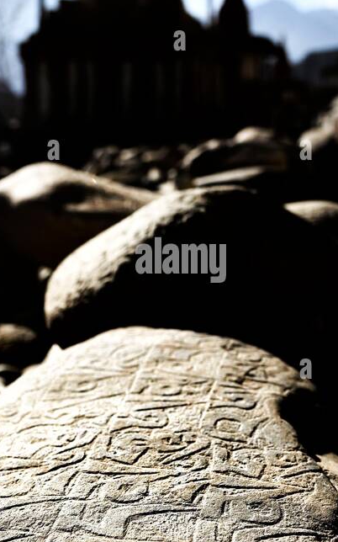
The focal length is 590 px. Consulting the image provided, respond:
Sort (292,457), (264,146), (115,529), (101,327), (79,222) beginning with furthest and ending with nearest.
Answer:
(264,146) > (79,222) > (101,327) > (292,457) > (115,529)

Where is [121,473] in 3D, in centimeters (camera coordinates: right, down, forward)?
(-16, 66, 190)

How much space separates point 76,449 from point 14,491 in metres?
0.27

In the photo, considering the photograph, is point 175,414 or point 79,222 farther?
point 79,222

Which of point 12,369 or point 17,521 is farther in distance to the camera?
point 12,369

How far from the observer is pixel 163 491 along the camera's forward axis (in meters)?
1.82

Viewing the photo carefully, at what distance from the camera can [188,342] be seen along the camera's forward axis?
111 inches

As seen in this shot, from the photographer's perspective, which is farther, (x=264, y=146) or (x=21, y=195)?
(x=264, y=146)

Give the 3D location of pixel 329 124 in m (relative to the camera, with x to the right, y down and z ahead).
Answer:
(2.70, -2.44, 9.97)

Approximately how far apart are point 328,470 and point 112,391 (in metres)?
0.91

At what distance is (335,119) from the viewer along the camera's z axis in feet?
31.3

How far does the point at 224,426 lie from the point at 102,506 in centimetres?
58

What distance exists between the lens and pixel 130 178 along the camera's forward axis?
7.84 m

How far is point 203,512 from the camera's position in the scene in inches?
68.3

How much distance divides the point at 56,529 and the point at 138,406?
2.16 feet

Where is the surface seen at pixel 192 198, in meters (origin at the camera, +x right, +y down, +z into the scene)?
(0.14, -0.43, 3.54)

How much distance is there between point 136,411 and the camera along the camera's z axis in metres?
2.24

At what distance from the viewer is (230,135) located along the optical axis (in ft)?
40.9

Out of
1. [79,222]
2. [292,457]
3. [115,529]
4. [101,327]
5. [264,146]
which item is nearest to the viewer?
[115,529]

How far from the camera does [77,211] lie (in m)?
5.04

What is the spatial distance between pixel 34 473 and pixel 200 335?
1225 millimetres

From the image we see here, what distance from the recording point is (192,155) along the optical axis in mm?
7329

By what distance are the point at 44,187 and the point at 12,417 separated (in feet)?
10.9
